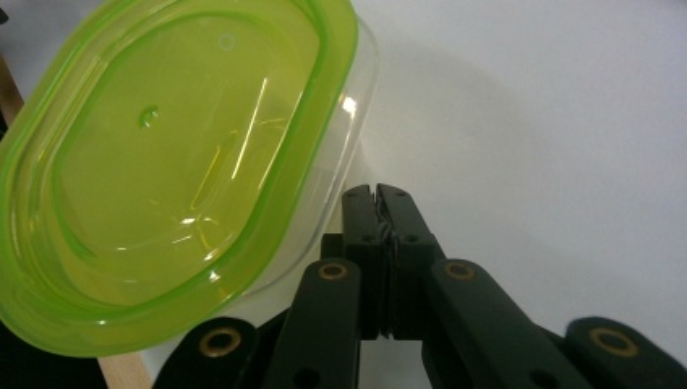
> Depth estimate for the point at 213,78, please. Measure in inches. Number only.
6.7
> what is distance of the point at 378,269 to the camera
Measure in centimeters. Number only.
7.8
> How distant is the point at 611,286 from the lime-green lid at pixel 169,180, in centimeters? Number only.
16.7
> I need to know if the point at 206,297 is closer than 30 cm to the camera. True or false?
true
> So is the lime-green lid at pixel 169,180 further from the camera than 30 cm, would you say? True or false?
false
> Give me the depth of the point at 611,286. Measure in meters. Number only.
0.099
